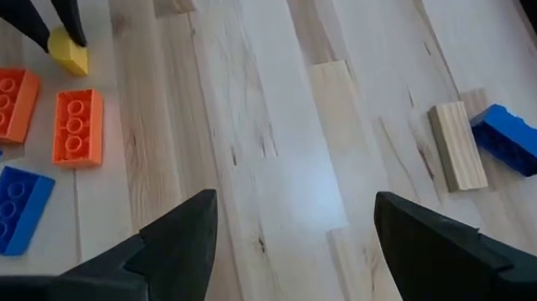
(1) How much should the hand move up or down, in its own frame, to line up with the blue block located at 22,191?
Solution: Down by 7.4 centimeters.
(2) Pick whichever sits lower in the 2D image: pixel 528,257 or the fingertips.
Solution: Pixel 528,257.
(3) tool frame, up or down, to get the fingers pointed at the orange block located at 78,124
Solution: Down.
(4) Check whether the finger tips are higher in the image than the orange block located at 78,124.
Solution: No.
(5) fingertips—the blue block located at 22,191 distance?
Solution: 26.7 centimeters.
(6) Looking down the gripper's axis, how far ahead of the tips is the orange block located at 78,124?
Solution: 18.1 centimeters.
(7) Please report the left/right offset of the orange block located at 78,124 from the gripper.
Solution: Left by 17.1 centimeters.
